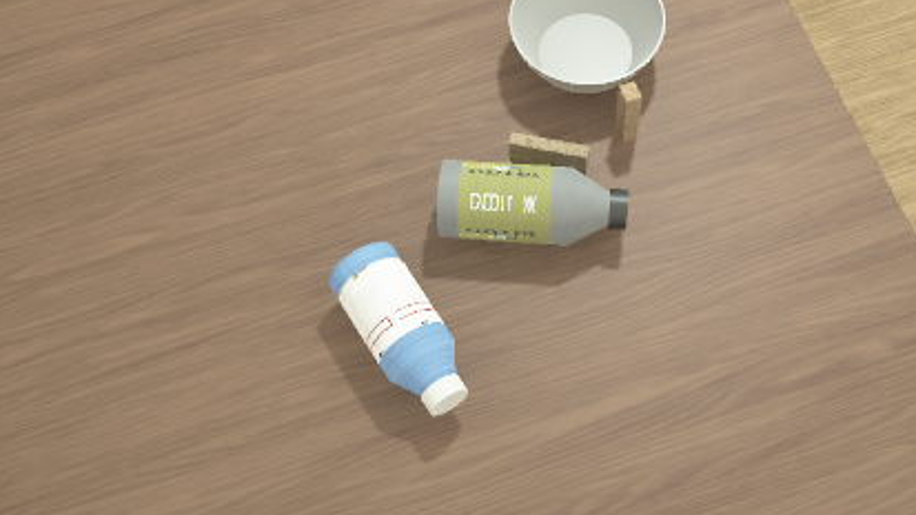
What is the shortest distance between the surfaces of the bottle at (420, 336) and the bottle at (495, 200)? 3 cm
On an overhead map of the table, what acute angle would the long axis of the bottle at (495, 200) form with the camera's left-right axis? 6°
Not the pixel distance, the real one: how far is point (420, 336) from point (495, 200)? 11 cm
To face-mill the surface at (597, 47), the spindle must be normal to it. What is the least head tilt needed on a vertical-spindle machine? 0°
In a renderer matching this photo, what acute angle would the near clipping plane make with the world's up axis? 64°
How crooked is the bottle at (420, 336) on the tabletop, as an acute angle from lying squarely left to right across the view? 59°
